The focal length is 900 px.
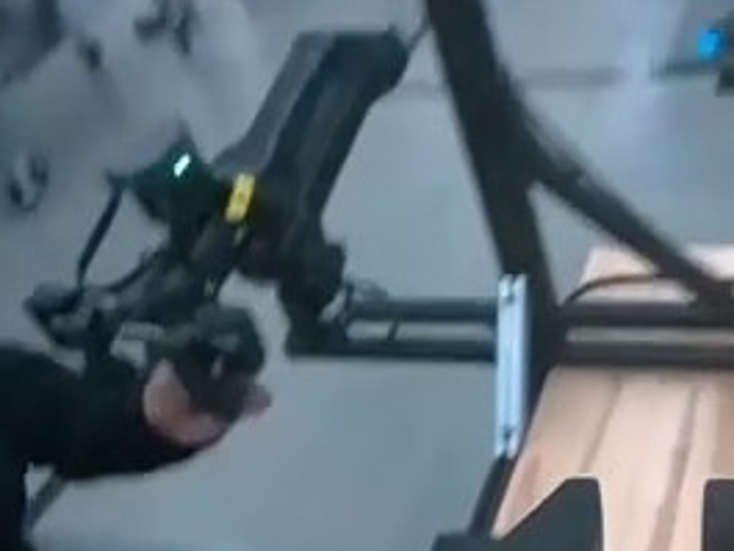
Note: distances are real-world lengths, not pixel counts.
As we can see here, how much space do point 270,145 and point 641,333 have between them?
36.6cm

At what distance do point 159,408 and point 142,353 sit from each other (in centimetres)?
4.3

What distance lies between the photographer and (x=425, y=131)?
296.3 cm

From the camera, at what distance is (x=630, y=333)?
79.7cm

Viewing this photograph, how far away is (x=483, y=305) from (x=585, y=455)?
0.638 ft

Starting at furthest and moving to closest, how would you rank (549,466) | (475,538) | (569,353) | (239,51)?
(239,51)
(569,353)
(549,466)
(475,538)

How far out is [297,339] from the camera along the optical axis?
36.67 inches

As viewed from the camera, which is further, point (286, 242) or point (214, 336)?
point (286, 242)

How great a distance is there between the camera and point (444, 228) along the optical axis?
2484mm

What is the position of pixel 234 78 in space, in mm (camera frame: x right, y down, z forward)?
(-490, -760, 3793)

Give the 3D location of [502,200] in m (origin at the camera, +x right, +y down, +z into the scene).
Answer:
(0.109, -0.060, 0.720)

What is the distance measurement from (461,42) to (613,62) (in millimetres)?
2540

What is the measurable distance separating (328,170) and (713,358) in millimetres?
395

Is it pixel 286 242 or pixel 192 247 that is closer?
pixel 192 247

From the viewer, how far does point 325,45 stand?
917mm

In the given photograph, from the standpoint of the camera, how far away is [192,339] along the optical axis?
70.7cm

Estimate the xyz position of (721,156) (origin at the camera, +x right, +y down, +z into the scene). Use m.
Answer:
(0.968, -0.335, 2.373)

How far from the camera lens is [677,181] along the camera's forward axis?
234.4 cm

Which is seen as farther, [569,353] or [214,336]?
[569,353]

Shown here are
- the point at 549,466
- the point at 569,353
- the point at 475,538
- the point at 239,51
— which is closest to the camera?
the point at 475,538

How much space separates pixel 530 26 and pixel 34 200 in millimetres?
1844

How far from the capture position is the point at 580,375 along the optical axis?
2.615 ft

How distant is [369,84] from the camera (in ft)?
3.037
